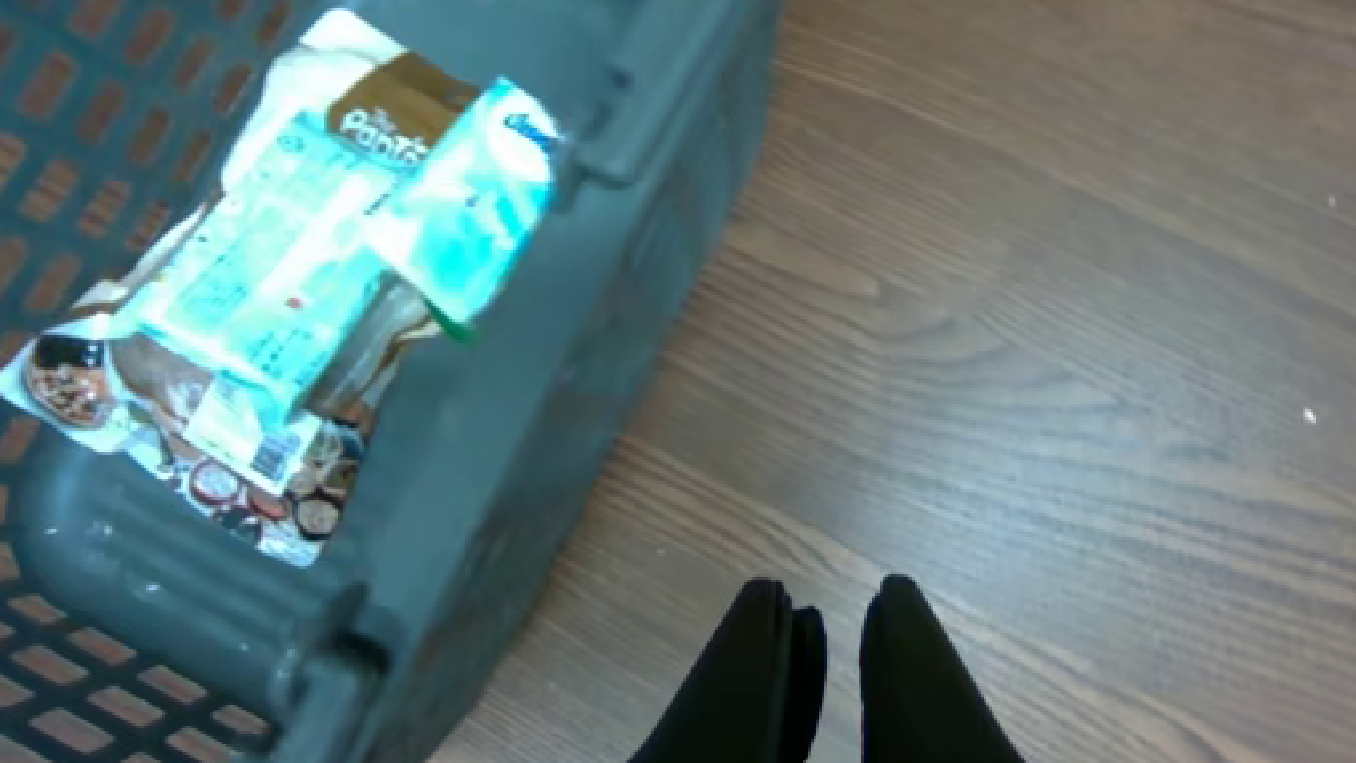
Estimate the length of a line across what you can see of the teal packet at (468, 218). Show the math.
True size ≈ 7.2 cm
Edges: (410, 282), (554, 125)
Size in the image = √((554 - 410)² + (282 - 125)²) = 213 px
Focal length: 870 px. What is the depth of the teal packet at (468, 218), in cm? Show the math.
Depth = focal length × true size / size in the image = 870 × 7.2 / 213 = 29.4 cm
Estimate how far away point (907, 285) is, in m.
0.432
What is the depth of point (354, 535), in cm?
38.2
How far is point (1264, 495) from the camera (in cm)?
41.2
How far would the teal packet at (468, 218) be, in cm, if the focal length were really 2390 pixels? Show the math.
Depth = focal length × true size / size in the image = 2390 × 7.2 / 213 = 80.8 cm
